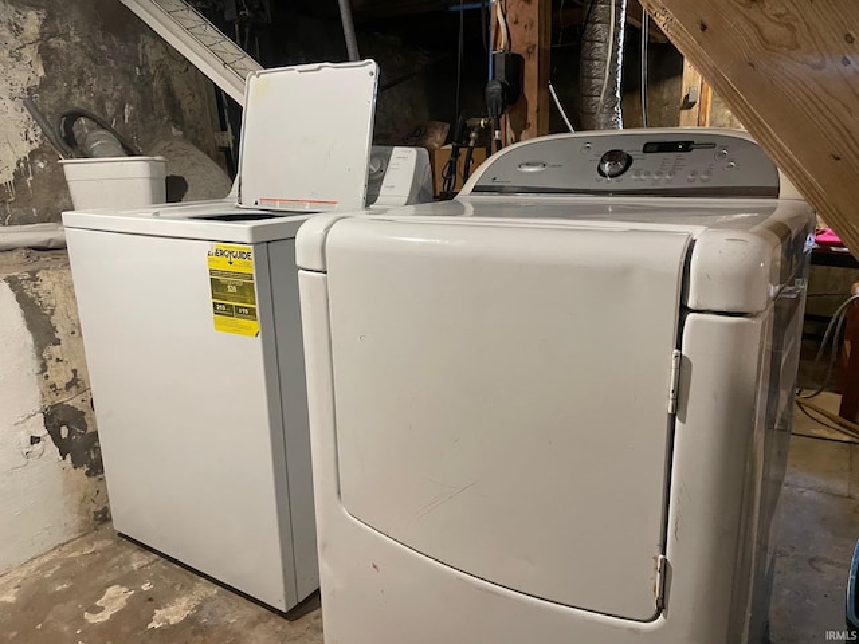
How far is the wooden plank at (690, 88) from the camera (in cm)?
355.9
